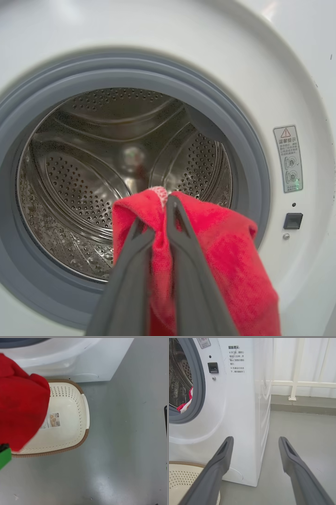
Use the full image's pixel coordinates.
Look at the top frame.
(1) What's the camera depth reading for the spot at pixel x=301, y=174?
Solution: ~26.4 cm
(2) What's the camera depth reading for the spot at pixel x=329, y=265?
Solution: ~28.2 cm
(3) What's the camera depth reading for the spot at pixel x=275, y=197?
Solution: ~26.8 cm
